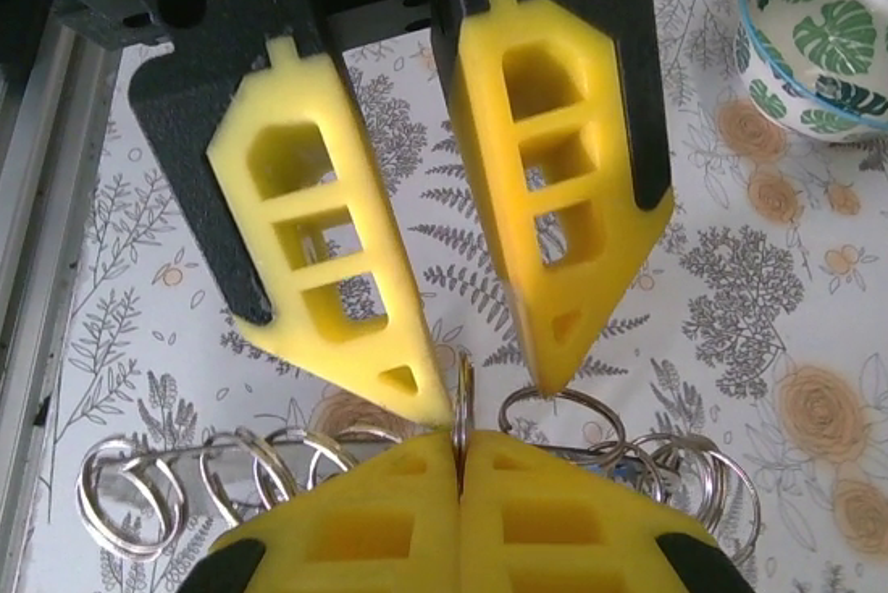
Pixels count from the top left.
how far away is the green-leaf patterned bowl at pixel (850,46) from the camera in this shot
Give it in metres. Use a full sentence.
The depth of the green-leaf patterned bowl is 0.348 meters.
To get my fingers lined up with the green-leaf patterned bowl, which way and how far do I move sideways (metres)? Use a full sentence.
The TCP must translate sideways to align with the green-leaf patterned bowl, by 0.224 meters right.
